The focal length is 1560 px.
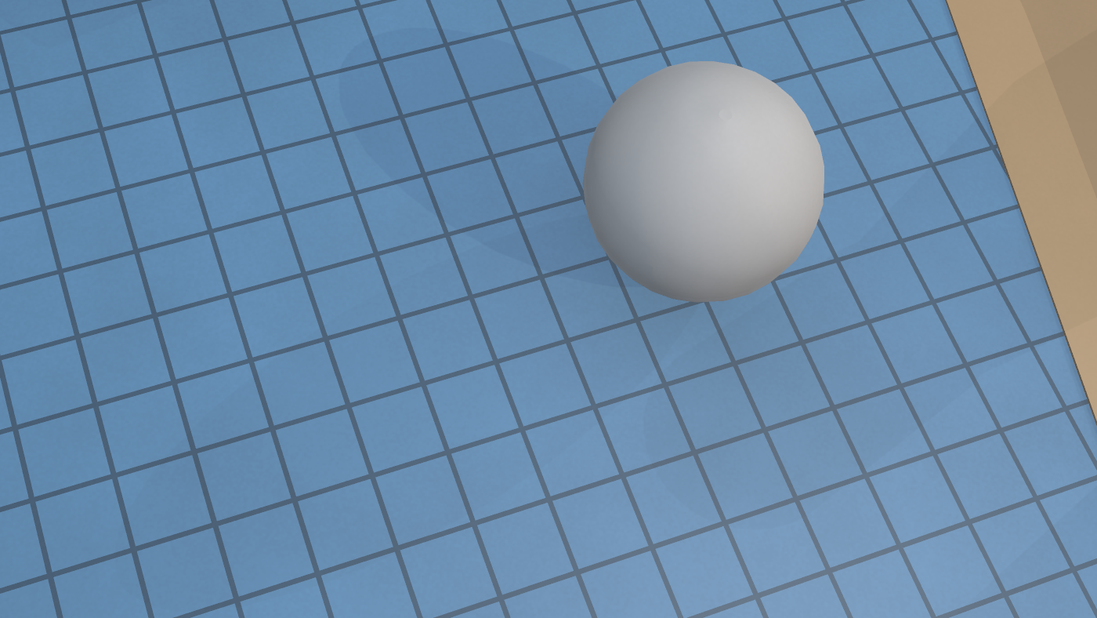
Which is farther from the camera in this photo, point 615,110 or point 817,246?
point 817,246

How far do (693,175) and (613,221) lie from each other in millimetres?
19

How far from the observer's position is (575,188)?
31.7 cm

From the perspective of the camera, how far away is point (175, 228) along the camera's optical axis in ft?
0.999

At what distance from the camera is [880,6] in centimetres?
34.5

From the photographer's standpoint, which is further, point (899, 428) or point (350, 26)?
point (350, 26)

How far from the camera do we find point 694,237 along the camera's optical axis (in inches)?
10.78

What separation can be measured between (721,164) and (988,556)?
89 millimetres

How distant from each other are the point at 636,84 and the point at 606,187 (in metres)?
0.022

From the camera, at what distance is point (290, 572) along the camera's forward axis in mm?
276

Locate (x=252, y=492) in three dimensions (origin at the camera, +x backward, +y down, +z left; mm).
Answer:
(-282, 33, 53)

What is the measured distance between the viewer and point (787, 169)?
27.5 centimetres

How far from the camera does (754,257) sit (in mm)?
278

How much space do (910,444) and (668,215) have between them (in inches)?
2.67

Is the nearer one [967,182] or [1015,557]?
[1015,557]

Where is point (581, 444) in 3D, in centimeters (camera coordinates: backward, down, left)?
(-29.1, 2.5, -0.6)

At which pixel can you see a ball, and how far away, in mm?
(704, 181), 271 mm

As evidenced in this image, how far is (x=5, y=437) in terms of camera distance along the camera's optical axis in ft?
0.926
